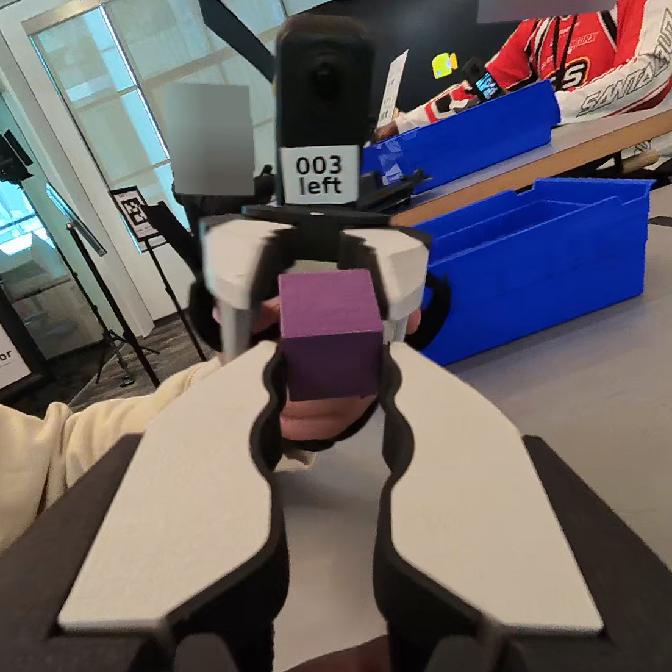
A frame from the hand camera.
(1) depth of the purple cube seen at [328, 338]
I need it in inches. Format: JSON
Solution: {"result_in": 5}
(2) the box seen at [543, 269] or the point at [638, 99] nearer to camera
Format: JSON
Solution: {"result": "box seen at [543, 269]"}
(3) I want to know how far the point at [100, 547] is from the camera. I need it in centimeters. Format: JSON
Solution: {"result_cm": 7}
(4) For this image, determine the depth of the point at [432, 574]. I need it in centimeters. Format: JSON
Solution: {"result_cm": 6}
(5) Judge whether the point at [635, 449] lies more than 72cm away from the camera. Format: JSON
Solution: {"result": false}
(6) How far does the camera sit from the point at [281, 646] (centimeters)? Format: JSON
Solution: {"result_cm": 24}
